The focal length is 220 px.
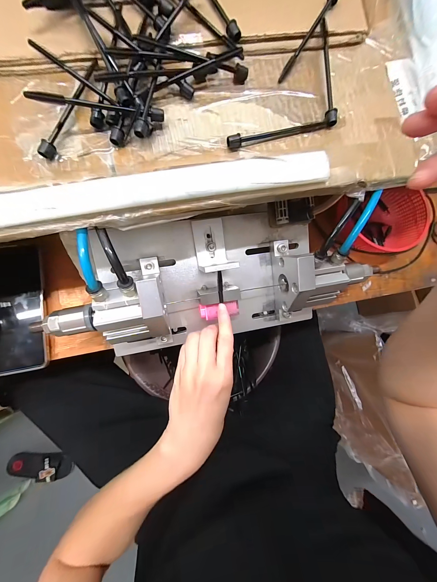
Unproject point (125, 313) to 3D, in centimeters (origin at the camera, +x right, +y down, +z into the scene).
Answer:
(-9.4, 2.2, 22.4)

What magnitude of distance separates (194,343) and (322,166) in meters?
0.213

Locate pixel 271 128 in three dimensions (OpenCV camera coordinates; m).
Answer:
(0.051, -0.155, 0.213)

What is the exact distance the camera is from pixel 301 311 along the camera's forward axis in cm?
31.9

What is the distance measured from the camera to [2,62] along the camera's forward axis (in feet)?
0.620

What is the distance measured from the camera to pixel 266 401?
462 mm

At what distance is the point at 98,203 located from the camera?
0.182m

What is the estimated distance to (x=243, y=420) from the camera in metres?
0.428

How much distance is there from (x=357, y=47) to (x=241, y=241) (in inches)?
9.05

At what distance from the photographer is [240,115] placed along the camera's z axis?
212 mm

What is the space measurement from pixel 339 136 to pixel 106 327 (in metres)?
0.300

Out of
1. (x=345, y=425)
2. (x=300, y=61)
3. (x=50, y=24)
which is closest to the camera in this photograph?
(x=50, y=24)

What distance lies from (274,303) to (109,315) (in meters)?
0.207

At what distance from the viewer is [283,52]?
221mm

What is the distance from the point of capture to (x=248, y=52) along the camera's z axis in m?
0.215

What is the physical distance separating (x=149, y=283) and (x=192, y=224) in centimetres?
10.1

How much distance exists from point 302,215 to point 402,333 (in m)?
0.170

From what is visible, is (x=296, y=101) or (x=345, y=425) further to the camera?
(x=345, y=425)

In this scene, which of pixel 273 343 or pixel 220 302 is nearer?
pixel 220 302

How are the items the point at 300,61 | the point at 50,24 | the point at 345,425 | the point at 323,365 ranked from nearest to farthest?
1. the point at 50,24
2. the point at 300,61
3. the point at 323,365
4. the point at 345,425

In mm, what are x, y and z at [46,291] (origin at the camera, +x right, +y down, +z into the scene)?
(-232, 0, 301)

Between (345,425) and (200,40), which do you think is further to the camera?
(345,425)

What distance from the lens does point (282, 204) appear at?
0.883ft
